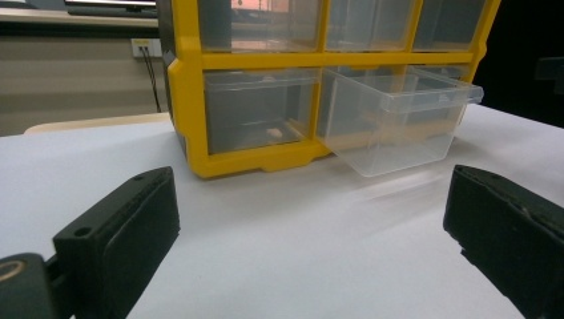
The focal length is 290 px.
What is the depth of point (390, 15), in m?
0.308
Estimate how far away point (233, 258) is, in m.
0.202
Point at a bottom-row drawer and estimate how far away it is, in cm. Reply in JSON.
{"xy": [393, 109], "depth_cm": 22.6}
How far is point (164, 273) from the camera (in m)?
0.187
